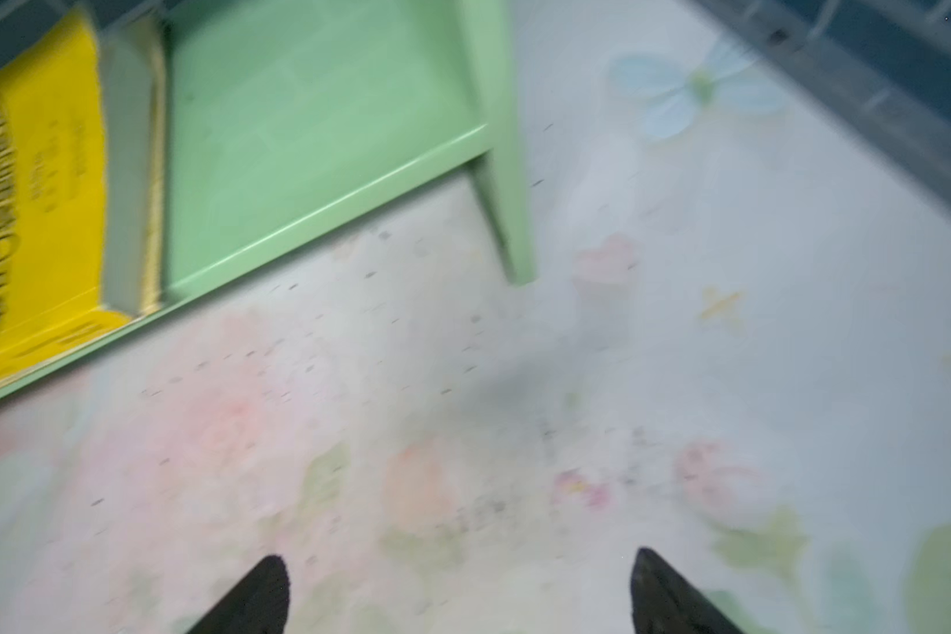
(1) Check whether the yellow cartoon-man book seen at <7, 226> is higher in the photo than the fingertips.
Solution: yes
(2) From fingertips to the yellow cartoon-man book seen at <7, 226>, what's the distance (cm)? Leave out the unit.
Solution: 22.2
